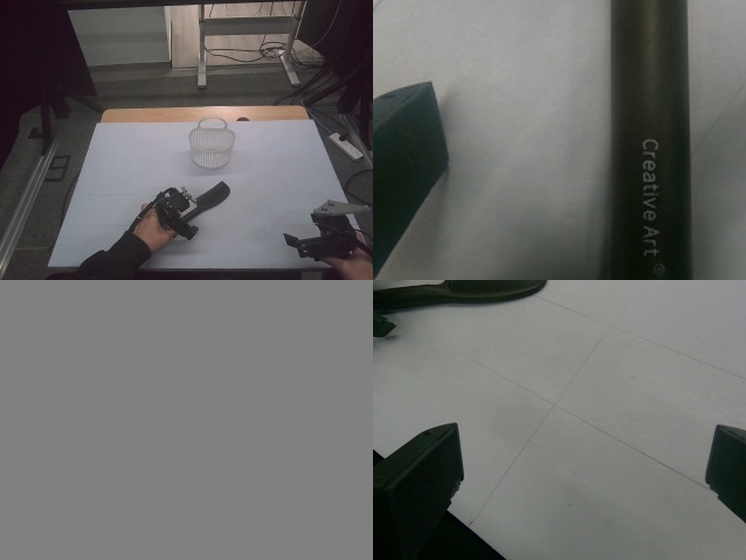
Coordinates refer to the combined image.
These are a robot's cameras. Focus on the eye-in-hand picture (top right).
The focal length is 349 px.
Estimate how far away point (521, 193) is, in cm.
9.4
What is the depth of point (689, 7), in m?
0.096
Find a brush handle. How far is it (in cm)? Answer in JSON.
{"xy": [648, 127], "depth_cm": 7.9}
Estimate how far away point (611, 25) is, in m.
0.087
